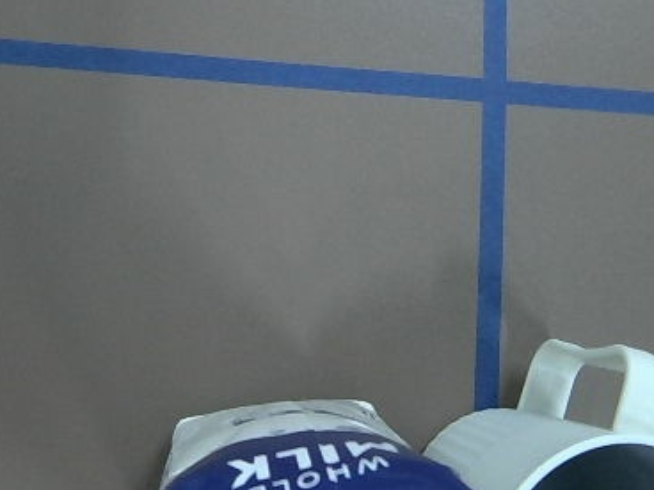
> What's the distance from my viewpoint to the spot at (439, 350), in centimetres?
33.1
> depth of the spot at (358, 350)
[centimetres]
32.6
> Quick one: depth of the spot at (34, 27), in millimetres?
318
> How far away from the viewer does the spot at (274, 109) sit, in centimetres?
32.9
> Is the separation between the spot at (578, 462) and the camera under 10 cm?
no
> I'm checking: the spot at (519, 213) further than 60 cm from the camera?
no
